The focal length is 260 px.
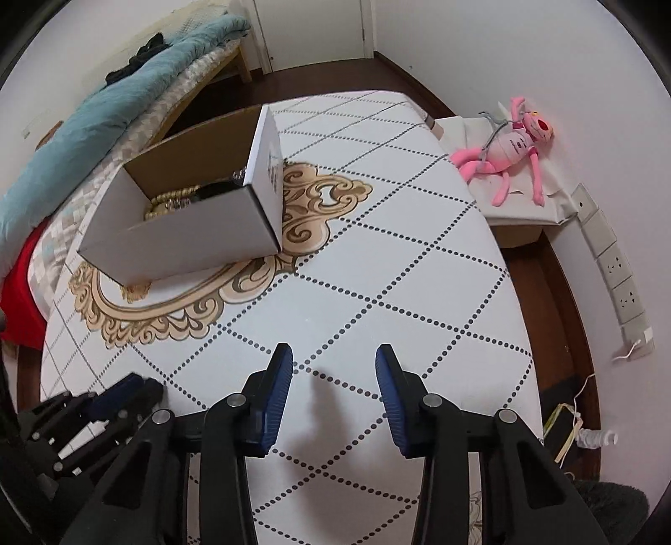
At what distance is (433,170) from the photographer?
21.6 centimetres

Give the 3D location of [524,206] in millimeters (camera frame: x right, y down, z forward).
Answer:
(464, -191, 480)

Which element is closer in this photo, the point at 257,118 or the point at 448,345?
the point at 448,345

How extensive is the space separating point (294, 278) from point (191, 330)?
3.47 inches

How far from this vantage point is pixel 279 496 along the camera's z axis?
11.6 cm

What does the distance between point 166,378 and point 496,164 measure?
30.89 inches

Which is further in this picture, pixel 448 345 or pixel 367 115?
pixel 367 115

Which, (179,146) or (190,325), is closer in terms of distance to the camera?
(190,325)

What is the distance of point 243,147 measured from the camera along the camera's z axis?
214 mm

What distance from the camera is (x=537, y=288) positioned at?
1.912ft

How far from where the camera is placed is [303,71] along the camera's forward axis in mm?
1479

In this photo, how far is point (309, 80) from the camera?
4.416 ft

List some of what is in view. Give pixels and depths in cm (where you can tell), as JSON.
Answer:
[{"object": "pearls", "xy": [172, 199], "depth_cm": 23.5}, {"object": "teal quilt", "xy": [105, 109]}, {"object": "pink plush toy", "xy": [511, 142], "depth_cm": 47.4}]

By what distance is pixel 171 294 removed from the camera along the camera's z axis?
18.7cm

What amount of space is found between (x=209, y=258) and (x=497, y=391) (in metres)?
0.223

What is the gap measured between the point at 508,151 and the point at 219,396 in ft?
2.490

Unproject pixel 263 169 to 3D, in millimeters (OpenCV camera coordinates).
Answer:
(-46, -75, 153)

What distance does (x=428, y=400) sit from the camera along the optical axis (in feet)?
0.251
